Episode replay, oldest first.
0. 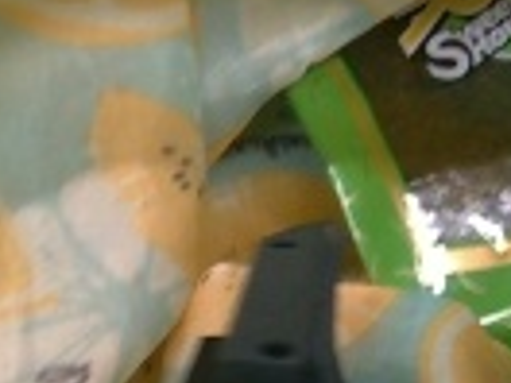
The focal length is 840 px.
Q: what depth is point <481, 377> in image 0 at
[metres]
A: 0.097 m
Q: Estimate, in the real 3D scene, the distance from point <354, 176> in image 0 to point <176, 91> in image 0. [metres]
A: 0.031 m
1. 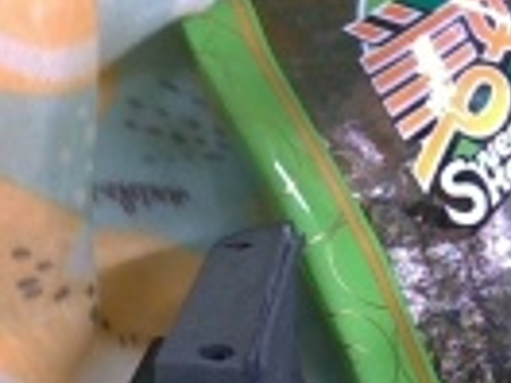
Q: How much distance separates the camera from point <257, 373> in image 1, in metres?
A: 0.074 m
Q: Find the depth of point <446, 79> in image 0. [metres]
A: 0.138 m
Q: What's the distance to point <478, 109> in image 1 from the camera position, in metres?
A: 0.123 m
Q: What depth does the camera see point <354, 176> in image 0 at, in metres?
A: 0.129 m
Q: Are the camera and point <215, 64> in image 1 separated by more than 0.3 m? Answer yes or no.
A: no
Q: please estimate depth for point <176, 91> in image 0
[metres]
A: 0.114 m
